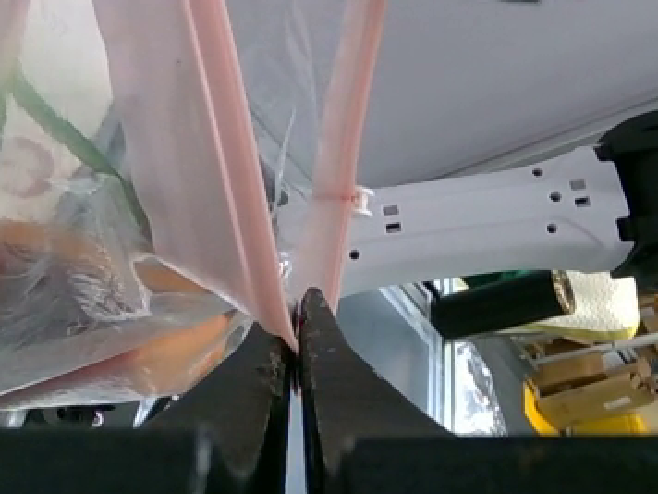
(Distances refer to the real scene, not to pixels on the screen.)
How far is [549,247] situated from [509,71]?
12.71 inches

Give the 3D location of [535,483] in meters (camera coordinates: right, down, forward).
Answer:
(0.010, 0.011, 0.035)

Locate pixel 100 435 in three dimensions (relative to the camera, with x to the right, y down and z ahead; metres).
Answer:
(-0.012, 0.009, 0.036)

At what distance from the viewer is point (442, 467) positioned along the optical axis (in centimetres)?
3.6

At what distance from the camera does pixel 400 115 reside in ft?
2.367

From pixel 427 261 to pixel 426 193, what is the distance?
0.126ft

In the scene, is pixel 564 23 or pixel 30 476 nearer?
pixel 30 476

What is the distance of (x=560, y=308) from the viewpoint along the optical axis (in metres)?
0.906

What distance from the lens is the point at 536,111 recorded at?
0.710 m

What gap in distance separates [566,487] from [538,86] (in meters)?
0.694

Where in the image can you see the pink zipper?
(204,82)

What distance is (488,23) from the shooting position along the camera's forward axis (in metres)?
0.633

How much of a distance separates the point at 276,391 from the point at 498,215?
1.063ft

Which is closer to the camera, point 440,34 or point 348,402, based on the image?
point 348,402

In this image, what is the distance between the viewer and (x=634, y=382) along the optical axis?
12.794 ft

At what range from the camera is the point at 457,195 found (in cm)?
40.9

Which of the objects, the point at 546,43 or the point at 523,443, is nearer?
the point at 523,443

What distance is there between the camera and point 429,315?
0.976 meters
